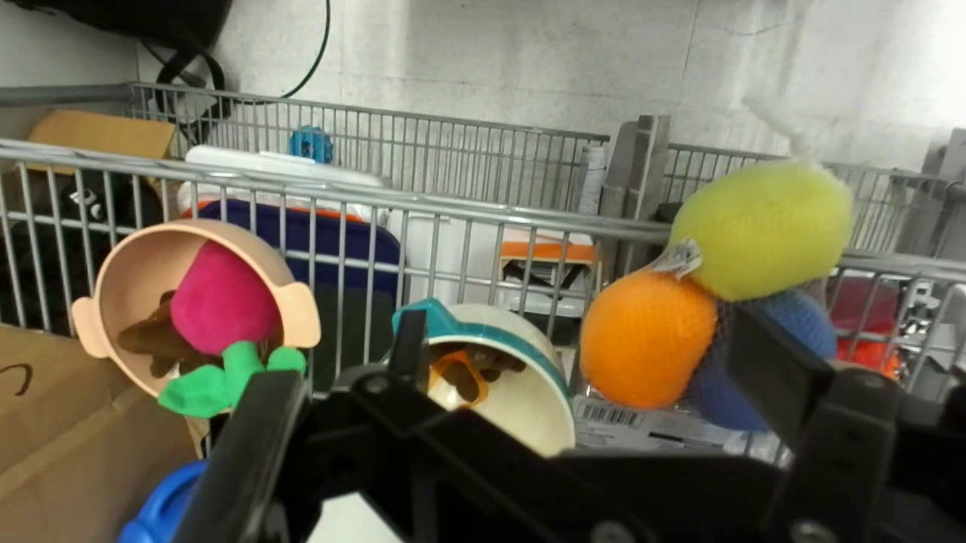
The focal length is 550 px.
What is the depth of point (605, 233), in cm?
33.5
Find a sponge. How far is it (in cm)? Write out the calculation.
Location: (649, 321)
Opposite edges: (609, 399), (675, 277)
Apparent size = sqrt((675 - 609)**2 + (399 - 277)**2) = 139 px
Real size ~ 7.7 cm
Depth = focal length * real size / apparent size = 550 * 7.7 / 139 = 30.5 cm
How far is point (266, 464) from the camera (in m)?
0.090
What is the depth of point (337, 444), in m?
0.111
